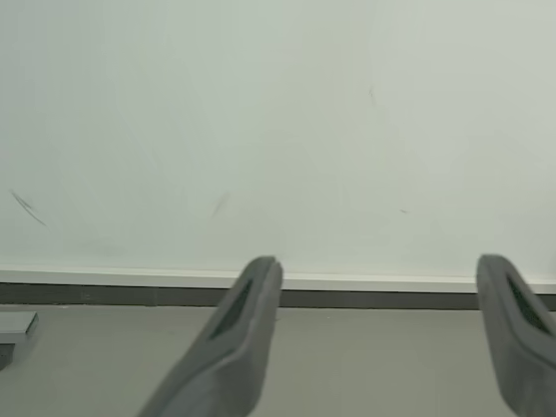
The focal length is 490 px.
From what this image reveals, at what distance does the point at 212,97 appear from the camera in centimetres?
65.3

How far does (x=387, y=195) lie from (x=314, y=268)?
0.560 ft

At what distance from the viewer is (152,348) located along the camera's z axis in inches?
29.00

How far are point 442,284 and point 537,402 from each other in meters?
0.76

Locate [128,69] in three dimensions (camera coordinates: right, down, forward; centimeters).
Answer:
(-17.8, -16.9, 64.0)

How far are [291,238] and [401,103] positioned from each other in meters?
0.26

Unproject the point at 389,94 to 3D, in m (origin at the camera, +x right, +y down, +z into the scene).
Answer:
(0.149, -0.152, 0.642)

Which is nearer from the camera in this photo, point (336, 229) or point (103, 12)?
point (103, 12)

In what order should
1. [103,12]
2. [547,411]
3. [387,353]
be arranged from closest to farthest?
1. [547,411]
2. [103,12]
3. [387,353]

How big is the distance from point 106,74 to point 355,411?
53.7 centimetres

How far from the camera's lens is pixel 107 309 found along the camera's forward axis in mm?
804

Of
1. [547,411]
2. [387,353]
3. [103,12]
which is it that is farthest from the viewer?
[387,353]

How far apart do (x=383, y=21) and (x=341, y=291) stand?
1.378ft

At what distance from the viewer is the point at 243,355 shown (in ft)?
0.28

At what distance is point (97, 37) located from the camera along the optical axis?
623mm

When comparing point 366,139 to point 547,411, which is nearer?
point 547,411

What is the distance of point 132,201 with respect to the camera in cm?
72.9

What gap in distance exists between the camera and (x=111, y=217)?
742 millimetres

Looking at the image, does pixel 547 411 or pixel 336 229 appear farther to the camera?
pixel 336 229

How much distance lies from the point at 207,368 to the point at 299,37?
1.908ft

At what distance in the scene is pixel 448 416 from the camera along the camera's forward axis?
632 millimetres

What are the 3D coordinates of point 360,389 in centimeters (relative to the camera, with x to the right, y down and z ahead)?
(11.7, 25.8, 67.4)

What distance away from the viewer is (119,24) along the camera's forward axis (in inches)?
24.24
